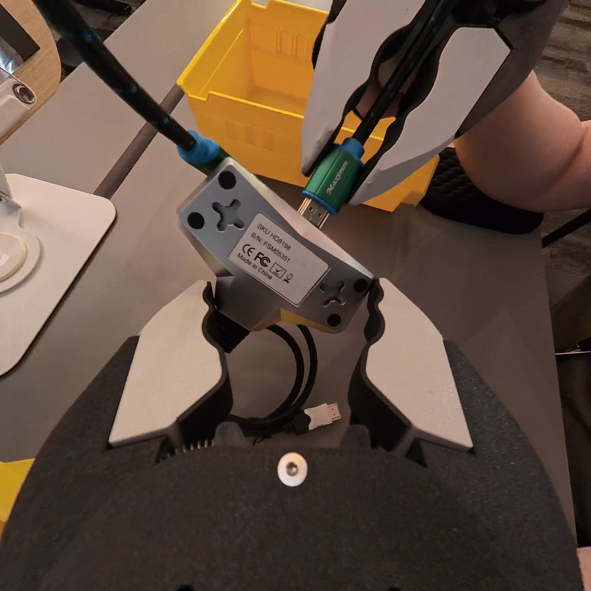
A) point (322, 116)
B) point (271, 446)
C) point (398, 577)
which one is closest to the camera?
point (398, 577)

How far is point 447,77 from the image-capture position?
108 millimetres

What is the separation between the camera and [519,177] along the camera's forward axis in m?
0.296

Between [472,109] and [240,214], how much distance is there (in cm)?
11.5

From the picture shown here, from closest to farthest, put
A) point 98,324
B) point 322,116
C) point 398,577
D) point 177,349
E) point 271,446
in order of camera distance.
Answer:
point 398,577 → point 177,349 → point 322,116 → point 271,446 → point 98,324

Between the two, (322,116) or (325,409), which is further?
(325,409)

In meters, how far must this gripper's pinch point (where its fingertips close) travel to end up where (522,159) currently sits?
0.325

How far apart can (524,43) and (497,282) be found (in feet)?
0.933

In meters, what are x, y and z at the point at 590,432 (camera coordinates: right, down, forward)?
(0.336, 0.156, 0.282)

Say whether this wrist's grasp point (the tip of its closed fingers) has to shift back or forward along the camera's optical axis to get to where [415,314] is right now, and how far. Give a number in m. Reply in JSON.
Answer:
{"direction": "back", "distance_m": 0.045}

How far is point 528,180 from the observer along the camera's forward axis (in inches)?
11.64

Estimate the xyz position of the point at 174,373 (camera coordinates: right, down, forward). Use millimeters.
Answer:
(-36, 23, 73)

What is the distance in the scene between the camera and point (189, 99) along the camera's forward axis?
0.268m

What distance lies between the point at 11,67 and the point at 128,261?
0.547 feet

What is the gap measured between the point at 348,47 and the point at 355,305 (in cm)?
11.0

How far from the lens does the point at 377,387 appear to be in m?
0.070

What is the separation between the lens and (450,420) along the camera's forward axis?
0.205 ft

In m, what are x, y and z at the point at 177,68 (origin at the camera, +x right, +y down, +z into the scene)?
(-0.200, -0.384, 0.420)

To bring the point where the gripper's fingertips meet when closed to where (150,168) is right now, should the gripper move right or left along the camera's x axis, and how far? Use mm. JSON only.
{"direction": "left", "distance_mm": 198}

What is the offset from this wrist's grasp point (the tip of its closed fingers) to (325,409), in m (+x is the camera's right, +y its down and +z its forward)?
(0.031, 0.121, 0.101)

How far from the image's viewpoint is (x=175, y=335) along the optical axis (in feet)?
0.285

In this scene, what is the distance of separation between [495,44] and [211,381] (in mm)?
177

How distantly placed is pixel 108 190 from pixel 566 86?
114.96 inches

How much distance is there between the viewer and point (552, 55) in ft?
6.207

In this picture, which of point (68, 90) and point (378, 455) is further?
point (68, 90)

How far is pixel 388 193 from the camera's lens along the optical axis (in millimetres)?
315

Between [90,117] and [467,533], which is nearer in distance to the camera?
[467,533]
